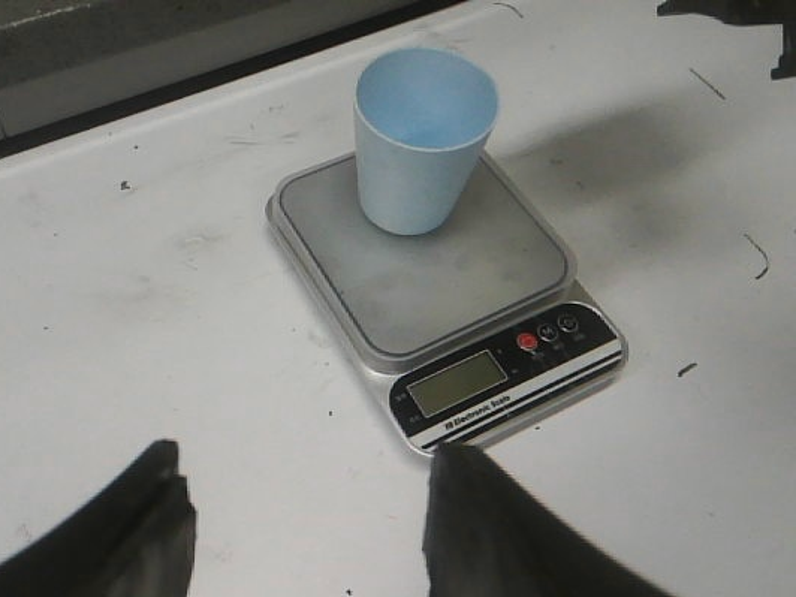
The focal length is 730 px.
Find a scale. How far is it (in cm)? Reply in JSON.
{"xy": [472, 329], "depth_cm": 40.7}
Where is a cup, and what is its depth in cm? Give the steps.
Location: (425, 103)
Edges: (426, 48), (426, 232)
Apparent span = 232 − 48 = 184 px
Physical span ≈ 9.9 cm
Depth = focal length × physical span ÷ apparent span = 730 × 9.9 ÷ 184 = 39.3 cm
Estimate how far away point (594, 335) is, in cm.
42.3
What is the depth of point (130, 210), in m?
0.49
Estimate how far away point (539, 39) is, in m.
0.59
